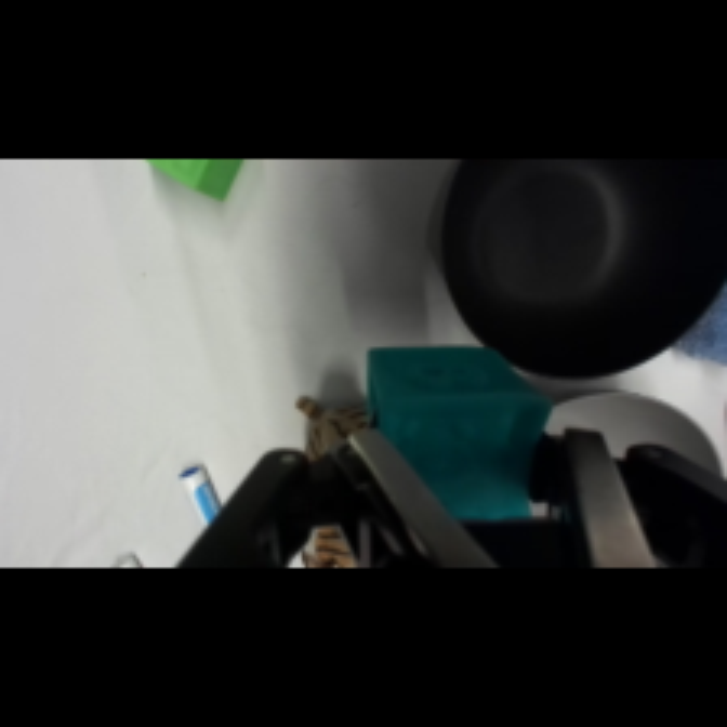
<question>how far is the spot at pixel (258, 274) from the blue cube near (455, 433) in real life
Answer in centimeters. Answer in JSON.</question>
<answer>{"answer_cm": 21.4}</answer>
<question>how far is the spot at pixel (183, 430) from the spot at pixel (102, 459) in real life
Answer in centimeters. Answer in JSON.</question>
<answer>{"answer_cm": 7.2}</answer>
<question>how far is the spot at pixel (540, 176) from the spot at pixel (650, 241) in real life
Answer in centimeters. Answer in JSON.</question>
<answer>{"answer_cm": 8.8}</answer>
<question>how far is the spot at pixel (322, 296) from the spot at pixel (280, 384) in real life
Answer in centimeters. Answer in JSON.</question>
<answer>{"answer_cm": 7.5}</answer>
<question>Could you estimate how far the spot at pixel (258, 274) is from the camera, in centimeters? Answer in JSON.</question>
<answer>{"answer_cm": 28.6}</answer>
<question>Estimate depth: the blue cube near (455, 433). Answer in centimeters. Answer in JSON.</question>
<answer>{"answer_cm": 12.3}</answer>
